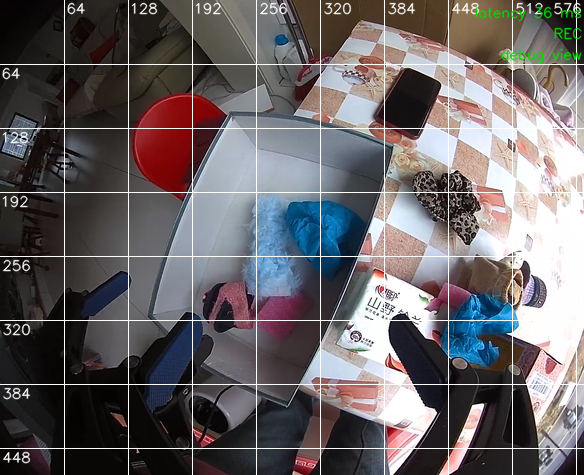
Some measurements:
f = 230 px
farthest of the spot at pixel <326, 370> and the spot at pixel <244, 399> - The spot at pixel <244, 399>
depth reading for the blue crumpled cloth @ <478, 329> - 0.155 m
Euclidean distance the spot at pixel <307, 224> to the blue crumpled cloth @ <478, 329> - 0.208 m
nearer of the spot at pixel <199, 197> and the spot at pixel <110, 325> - The spot at pixel <199, 197>
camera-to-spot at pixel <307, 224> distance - 0.222 m
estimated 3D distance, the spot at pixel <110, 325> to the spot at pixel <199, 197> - 1.644 m
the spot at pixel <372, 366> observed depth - 0.262 m
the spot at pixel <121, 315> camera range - 1.138 m
